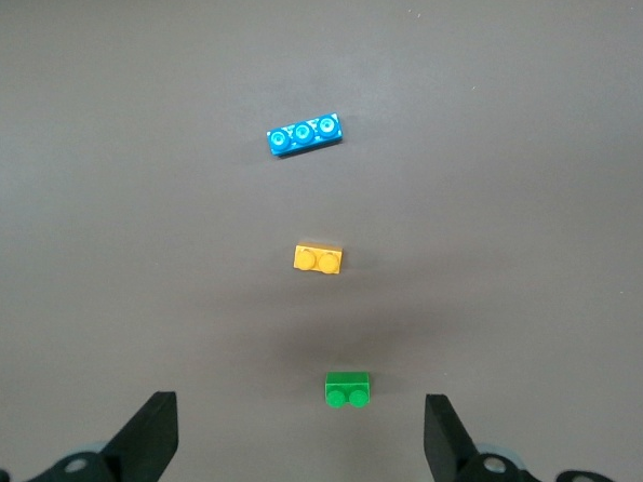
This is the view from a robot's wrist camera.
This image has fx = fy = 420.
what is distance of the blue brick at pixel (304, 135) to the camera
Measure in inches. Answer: 21.1 inches.
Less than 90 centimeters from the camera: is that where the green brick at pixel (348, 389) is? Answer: Yes.
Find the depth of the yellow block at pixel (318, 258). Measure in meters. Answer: 0.564 meters.
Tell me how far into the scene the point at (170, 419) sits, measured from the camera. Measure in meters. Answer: 0.144 meters.
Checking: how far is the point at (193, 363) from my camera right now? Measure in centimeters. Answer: 63.8 centimeters.
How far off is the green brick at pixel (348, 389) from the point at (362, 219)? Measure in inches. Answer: 9.5 inches.
